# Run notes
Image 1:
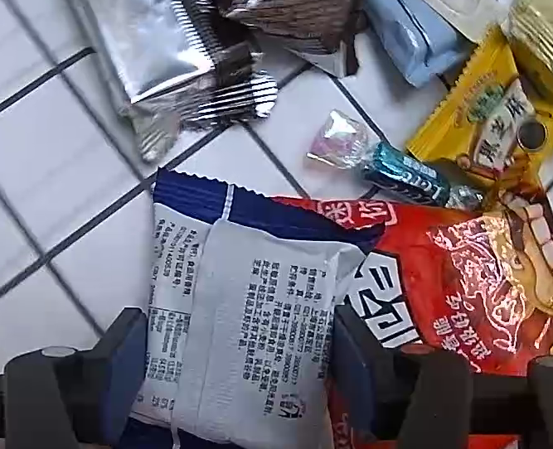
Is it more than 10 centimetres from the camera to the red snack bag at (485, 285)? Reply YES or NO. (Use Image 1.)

YES

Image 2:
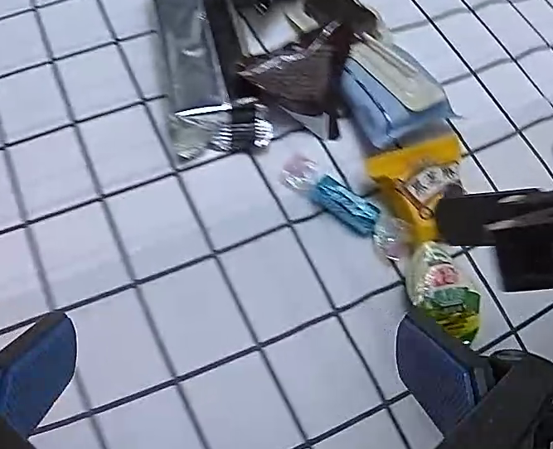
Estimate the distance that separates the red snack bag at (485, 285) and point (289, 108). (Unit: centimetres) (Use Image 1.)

8.7 centimetres

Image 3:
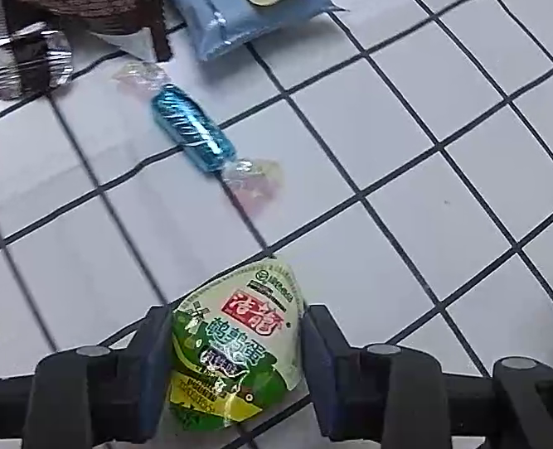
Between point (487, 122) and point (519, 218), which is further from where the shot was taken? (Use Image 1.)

point (487, 122)

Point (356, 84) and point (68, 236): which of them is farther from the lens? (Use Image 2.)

point (356, 84)

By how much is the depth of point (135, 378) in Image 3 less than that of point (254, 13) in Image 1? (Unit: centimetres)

6.2 centimetres

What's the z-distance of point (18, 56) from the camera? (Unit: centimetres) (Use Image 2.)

31.9 centimetres

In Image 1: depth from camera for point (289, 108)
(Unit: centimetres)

20.6 centimetres

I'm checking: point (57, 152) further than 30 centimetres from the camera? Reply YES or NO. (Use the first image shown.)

NO

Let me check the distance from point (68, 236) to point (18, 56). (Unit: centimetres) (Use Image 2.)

11.9 centimetres

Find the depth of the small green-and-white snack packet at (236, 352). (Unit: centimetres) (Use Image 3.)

14.8 centimetres

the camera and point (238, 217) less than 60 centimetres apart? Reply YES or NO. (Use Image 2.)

YES

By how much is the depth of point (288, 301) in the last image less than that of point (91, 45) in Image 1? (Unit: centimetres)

2.9 centimetres

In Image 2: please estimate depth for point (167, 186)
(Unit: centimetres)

29.5 centimetres

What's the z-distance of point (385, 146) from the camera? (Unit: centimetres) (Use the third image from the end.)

19.6 centimetres

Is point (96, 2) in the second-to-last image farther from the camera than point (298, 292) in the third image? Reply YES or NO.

YES

